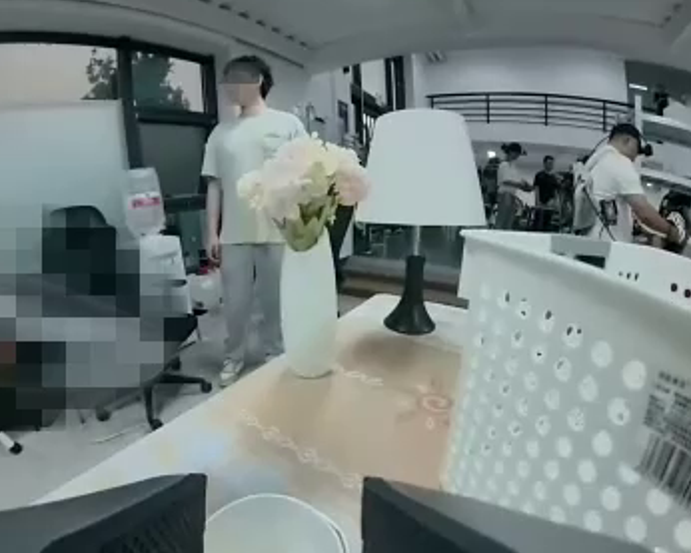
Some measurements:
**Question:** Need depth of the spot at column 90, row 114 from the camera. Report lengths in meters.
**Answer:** 1.79 metres

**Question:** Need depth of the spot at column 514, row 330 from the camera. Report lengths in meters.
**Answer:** 0.15 metres

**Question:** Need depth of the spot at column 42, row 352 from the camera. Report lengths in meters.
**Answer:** 0.08 metres

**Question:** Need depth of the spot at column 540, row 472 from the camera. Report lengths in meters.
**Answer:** 0.12 metres

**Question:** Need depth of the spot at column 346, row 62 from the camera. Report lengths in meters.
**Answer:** 3.42 metres

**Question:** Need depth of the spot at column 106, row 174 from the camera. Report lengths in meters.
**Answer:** 1.96 metres

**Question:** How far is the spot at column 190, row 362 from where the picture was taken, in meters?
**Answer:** 1.85 metres

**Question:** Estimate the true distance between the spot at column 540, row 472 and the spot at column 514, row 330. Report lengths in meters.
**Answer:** 0.07 metres

